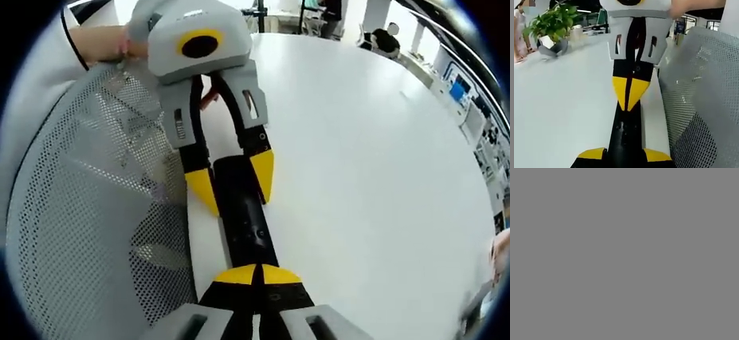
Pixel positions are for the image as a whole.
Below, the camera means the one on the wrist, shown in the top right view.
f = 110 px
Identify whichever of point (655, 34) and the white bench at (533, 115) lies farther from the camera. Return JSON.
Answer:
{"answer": "white bench at (533, 115)"}
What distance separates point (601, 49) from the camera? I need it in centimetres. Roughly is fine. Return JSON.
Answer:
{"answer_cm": 55}
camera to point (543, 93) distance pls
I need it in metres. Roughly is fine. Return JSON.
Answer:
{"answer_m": 0.22}
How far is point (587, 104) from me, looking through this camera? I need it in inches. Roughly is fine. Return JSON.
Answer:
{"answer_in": 8}
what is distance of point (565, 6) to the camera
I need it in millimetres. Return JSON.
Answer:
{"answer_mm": 495}
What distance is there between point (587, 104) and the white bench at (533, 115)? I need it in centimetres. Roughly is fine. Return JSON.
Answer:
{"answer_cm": 12}
